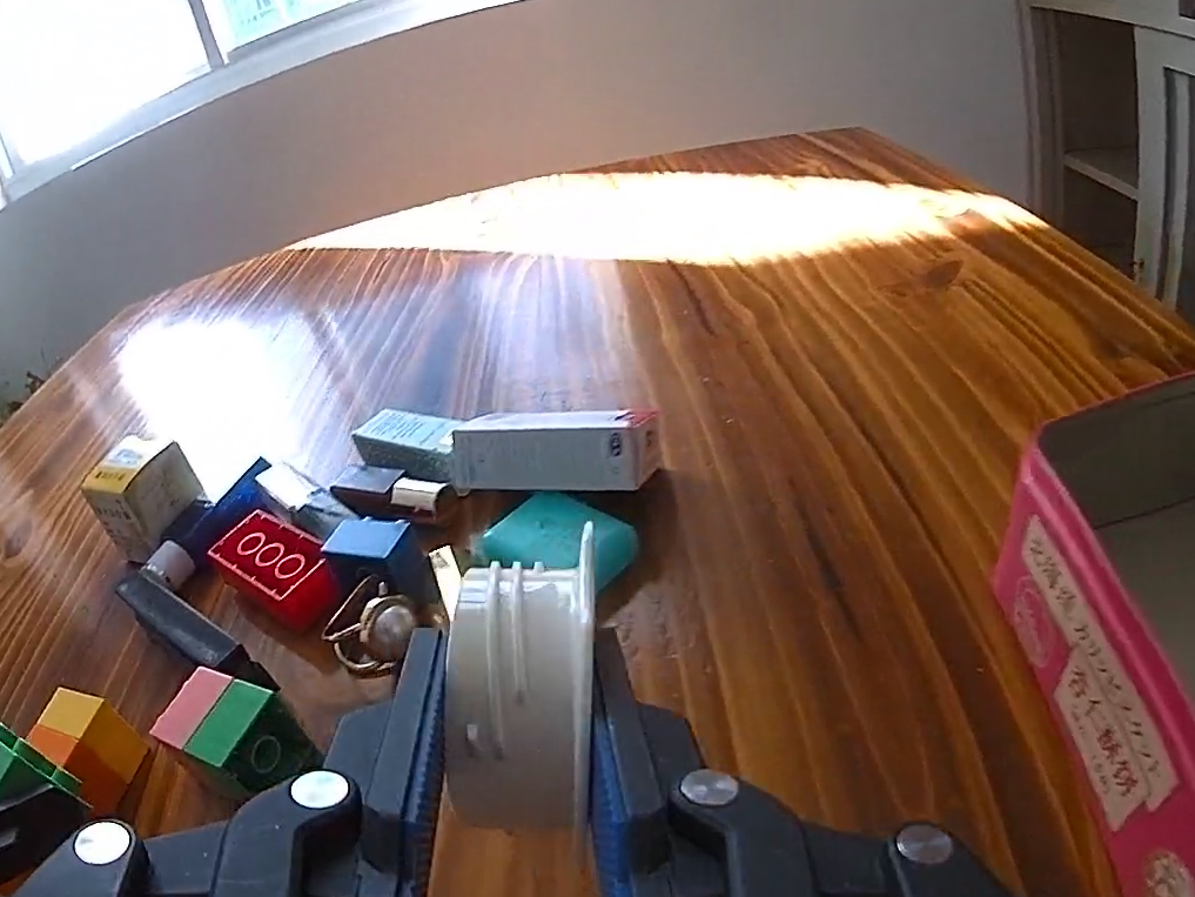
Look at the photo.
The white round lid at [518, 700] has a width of 2.1 cm.
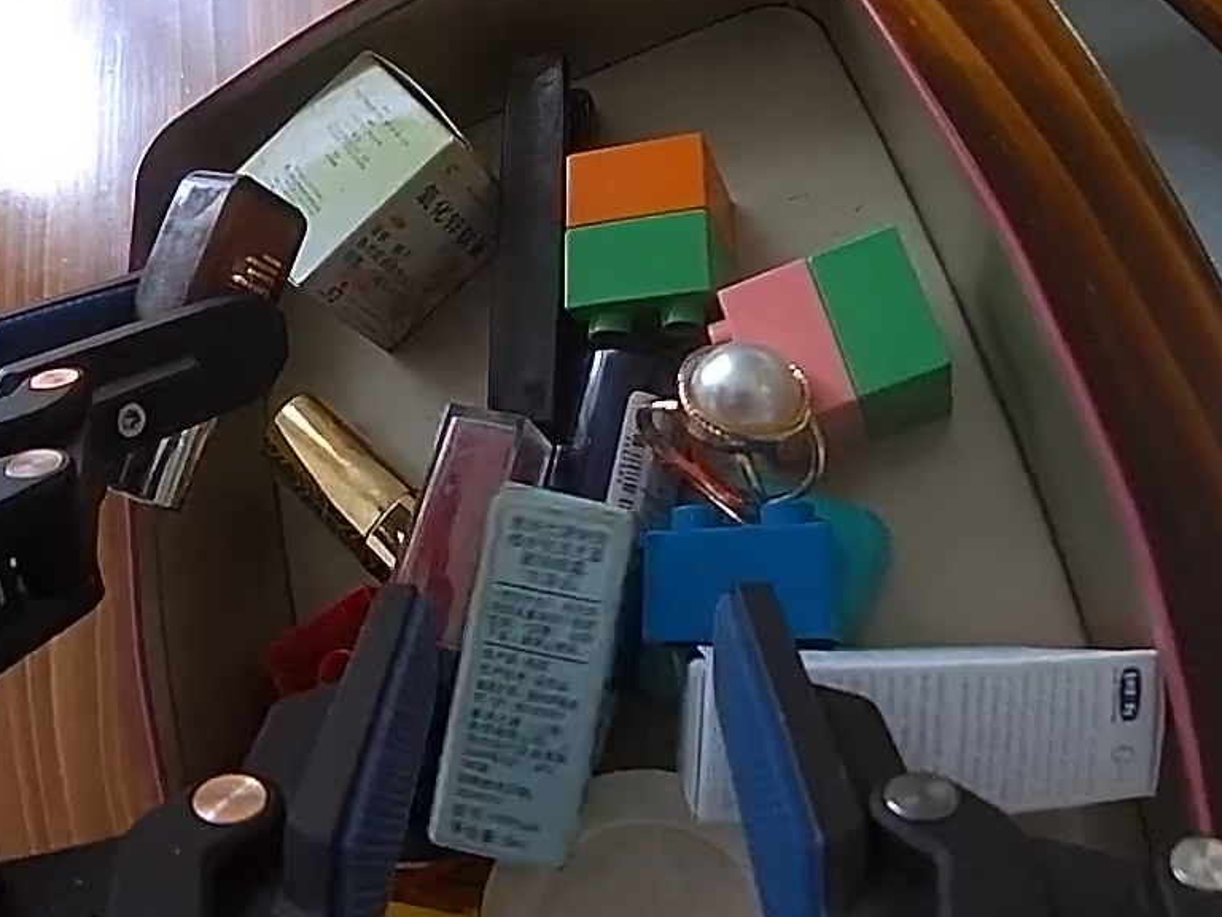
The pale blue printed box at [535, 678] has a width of 2.5 cm.
